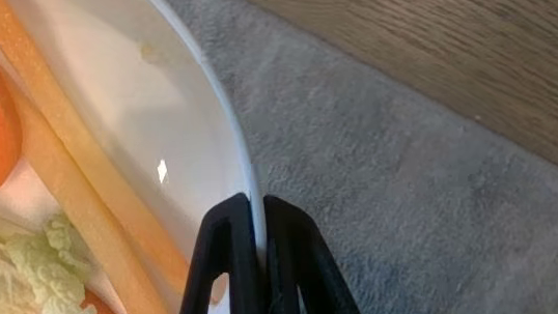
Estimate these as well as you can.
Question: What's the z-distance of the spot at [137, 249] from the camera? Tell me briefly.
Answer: In this image, the depth of the spot at [137, 249] is roughly 0.147 m.

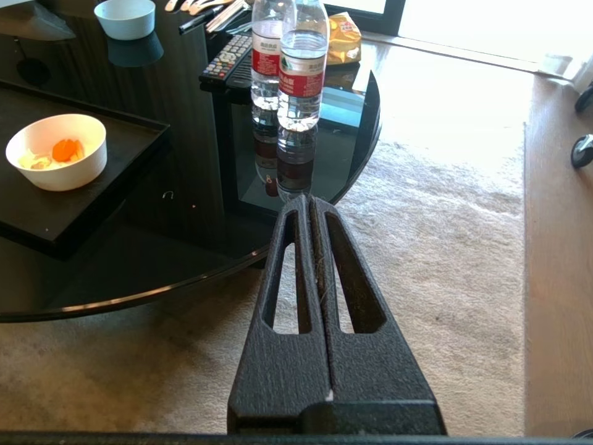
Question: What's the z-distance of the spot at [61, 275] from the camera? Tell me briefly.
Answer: In this image, the depth of the spot at [61, 275] is roughly 0.416 m.

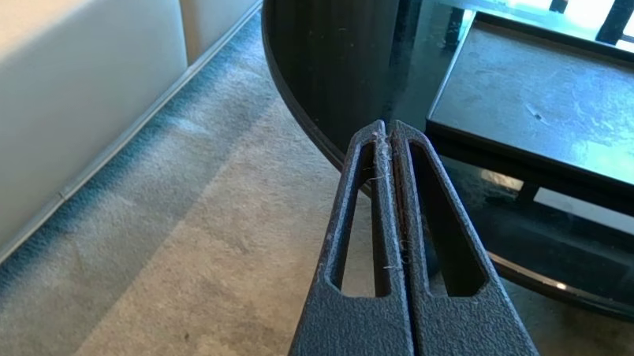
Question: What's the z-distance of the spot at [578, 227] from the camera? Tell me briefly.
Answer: In this image, the depth of the spot at [578, 227] is roughly 0.467 m.

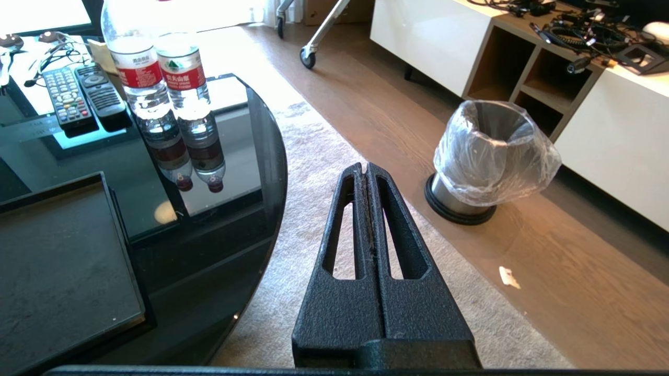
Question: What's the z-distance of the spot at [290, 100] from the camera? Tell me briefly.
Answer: In this image, the depth of the spot at [290, 100] is roughly 1.445 m.

